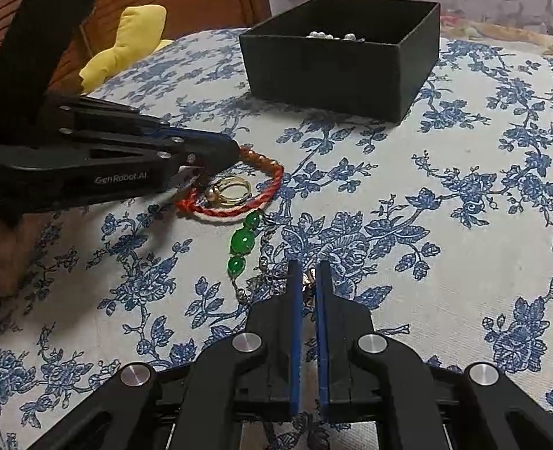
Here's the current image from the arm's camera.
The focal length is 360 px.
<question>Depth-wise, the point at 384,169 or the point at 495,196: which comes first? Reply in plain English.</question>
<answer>Looking at the point at 384,169 and the point at 495,196, the camera sits closer to the point at 495,196.</answer>
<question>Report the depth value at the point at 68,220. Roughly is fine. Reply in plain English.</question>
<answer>The image puts the point at 68,220 at a depth of 9 in.</answer>
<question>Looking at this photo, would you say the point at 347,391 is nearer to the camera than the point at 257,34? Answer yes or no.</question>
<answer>yes</answer>
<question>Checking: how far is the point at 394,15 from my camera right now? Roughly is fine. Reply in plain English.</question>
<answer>The camera's distance to the point at 394,15 comes out to 11 in.</answer>
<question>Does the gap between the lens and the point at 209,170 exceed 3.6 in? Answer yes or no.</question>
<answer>yes</answer>
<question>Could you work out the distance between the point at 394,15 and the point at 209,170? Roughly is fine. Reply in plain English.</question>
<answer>The direct distance between the point at 394,15 and the point at 209,170 works out to 9 in.</answer>
